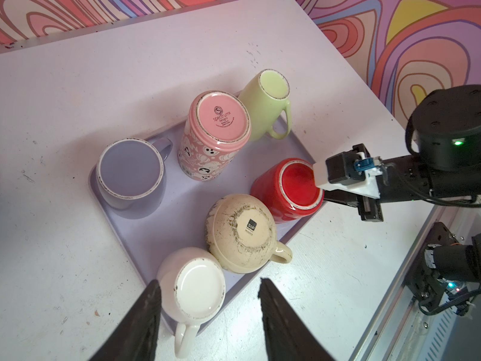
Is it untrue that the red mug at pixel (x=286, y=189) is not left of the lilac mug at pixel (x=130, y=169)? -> no
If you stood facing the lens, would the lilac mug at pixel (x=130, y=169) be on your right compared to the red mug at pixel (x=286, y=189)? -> yes
